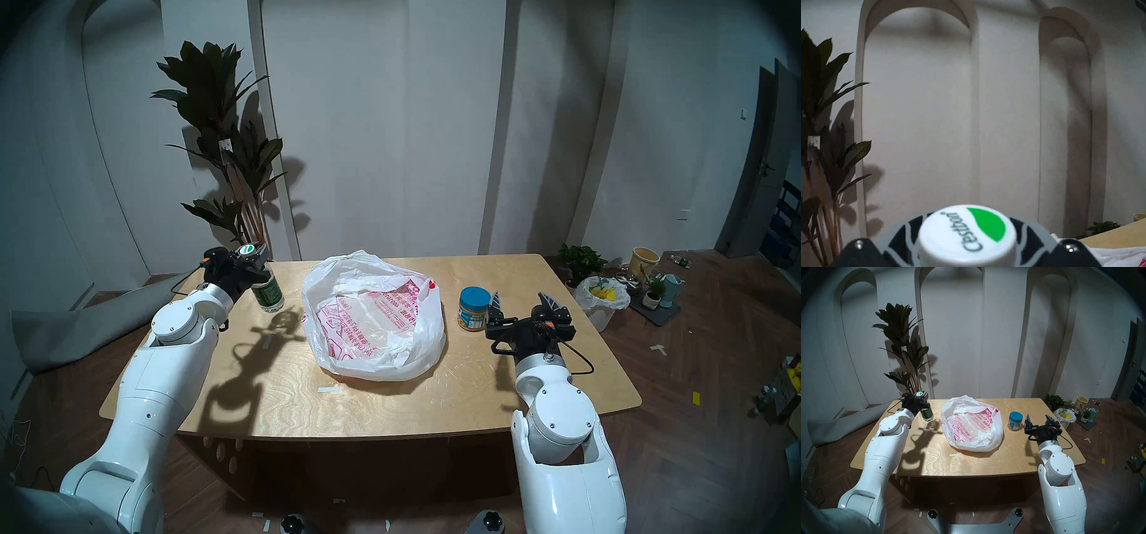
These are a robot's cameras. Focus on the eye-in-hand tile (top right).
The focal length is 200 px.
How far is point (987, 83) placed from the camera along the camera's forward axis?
1422 millimetres

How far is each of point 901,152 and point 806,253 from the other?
0.940m

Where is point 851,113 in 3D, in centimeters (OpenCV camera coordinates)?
(-72.8, -13.1, 114.0)

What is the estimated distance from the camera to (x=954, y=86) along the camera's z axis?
1.543 meters

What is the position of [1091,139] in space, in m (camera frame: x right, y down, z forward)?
(1.215, 0.054, 1.976)

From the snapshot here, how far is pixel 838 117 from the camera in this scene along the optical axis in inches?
43.84

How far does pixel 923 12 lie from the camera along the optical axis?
148.6 cm

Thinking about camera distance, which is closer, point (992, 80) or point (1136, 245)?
point (1136, 245)

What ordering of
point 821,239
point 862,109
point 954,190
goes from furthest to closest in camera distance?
1. point 954,190
2. point 862,109
3. point 821,239

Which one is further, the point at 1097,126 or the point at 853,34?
the point at 1097,126

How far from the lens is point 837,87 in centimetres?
111.7

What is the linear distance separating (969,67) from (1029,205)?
3.886ft

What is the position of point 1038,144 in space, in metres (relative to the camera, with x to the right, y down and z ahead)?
(0.509, 0.077, 1.539)

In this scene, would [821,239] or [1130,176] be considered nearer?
[821,239]

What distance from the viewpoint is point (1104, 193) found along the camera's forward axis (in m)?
1.772

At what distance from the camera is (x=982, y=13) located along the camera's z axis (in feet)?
4.686

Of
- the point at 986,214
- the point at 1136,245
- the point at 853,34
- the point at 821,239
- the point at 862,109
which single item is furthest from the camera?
the point at 862,109

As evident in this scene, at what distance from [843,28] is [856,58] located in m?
0.220

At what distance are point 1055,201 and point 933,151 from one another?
4.140ft

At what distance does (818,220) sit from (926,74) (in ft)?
3.994

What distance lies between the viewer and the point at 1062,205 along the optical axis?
1.847m

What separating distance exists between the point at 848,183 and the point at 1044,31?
203.1 centimetres

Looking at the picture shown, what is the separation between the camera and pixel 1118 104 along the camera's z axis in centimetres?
186.5
